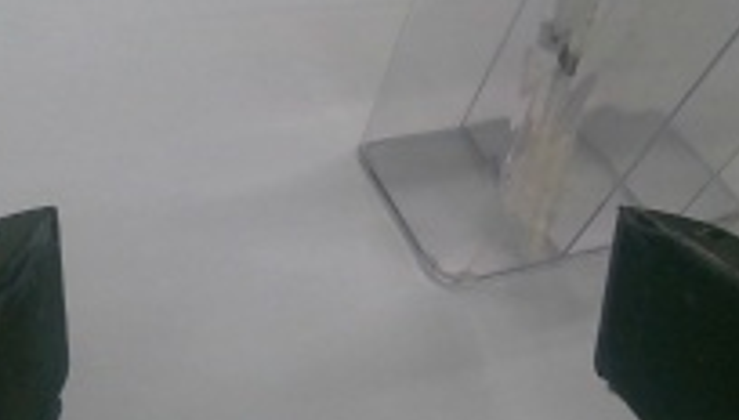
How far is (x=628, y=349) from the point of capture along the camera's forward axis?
96 mm

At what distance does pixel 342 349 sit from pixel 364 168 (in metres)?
0.069

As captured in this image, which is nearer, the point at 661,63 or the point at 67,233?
the point at 661,63

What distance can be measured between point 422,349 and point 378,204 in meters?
0.052

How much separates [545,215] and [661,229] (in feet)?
0.421

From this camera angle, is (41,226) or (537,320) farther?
(537,320)

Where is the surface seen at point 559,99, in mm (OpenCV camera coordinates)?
(40, -24, 178)

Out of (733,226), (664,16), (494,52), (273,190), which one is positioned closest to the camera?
(664,16)

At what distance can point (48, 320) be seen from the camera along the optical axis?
0.084 m

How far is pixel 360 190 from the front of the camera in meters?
0.246

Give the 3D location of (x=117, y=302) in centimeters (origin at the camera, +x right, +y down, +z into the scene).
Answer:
(-6.5, 2.4, 19.4)

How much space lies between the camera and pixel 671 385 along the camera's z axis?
0.090 metres

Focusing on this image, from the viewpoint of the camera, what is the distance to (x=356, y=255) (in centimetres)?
22.8

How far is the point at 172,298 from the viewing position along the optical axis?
20.0 centimetres

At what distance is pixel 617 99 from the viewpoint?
185 millimetres

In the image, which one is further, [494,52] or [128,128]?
[128,128]

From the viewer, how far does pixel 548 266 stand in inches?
9.65

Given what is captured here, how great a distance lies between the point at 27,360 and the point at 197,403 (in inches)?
4.30

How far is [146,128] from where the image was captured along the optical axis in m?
0.238

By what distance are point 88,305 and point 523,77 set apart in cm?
11.8

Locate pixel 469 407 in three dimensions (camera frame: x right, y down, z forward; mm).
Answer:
(25, 50, 204)

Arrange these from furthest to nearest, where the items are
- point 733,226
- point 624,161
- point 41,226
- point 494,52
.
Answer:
point 733,226 → point 624,161 → point 494,52 → point 41,226
